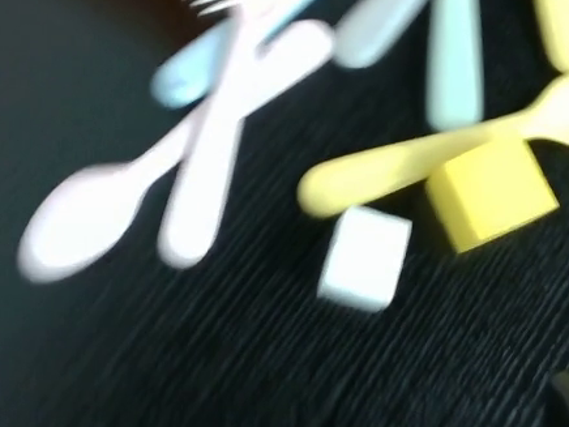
what depth is the surface at (432, 410) at
Use inches. Tell me briefly.
Maybe 12.7 inches.
distance the surface at (309, 400) and the surface at (179, 15)
Use inches. Tell me briefly.
Approximately 7.3 inches.
How far away from the viewer does the surface at (292, 48) sit, in inches? Tell me briefly.
Somewhere near 14.2 inches.
If you measured from the camera, how much farther would the surface at (179, 15) be than the surface at (487, 376), in inches? Tell me briefly.
Just about 1.9 inches.
what is distance between the surface at (487, 376) and the surface at (37, 417)
Use inches. Tell me briefly.
7.4 inches
Camera-to-surface at (309, 400) range, in inches? Tell me briefly.
12.8 inches, roughly.
What's the z-distance of the surface at (488, 81) from the camera, in inches? Tell me briefly.
Depth: 13.8 inches.
